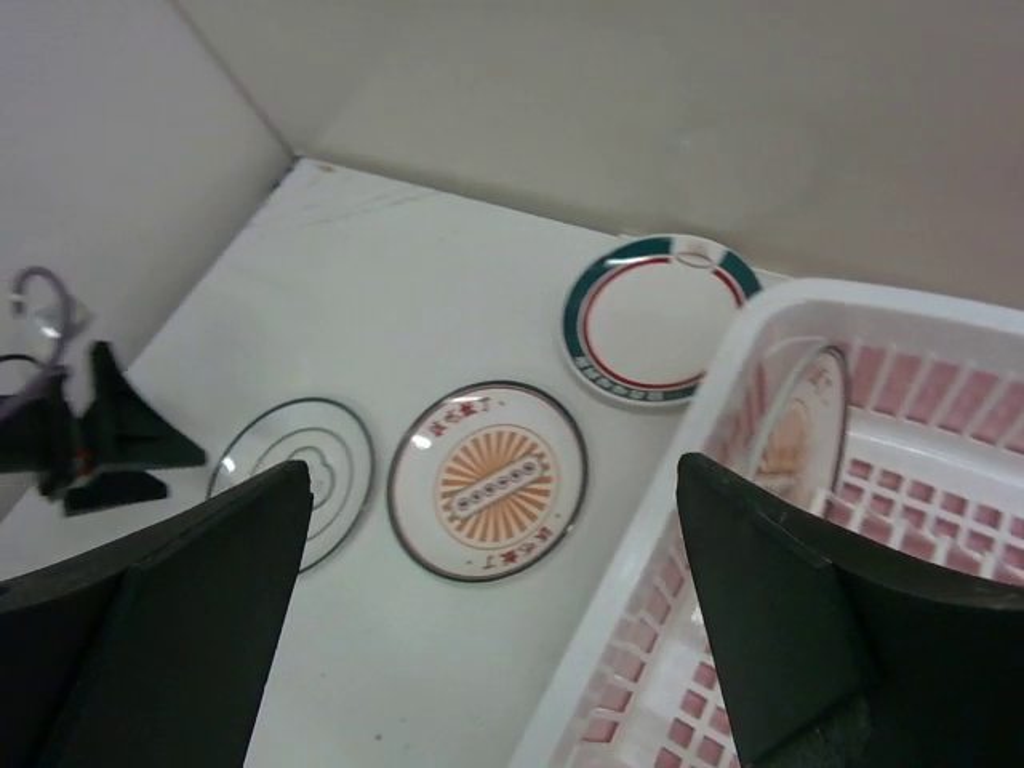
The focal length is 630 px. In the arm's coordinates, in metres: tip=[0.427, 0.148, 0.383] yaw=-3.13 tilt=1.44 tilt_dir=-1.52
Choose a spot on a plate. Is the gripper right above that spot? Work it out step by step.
Plate: pixel (488, 468)
Spot straight below the gripper: (621, 642)
Gap right in the picture ≈ -0.115 m
Gap up in the picture ≈ 0.169 m
Picture right, in the arm's axes = (cos(yaw), sin(yaw)) = (cos(-3.13), sin(-3.13)) = (-1.000, -0.012)
Picture up, in the arm's axes = (-sin(yaw), cos(yaw)) = (0.012, -1.000)
Move = gap right × picture right + gap up × picture up = -0.115 × (-1.000, -0.012) + 0.169 × (0.012, -1.000) = (0.117, -0.168) m
Target = tip + move = (0.427, 0.148) + (0.117, -0.168) = (0.544, -0.020) m
Length of the move = √(0.117² + (-0.168)²) = 0.205 m
Lined up (within 0.02 m)? 0.205 ≥ 0.02, so no
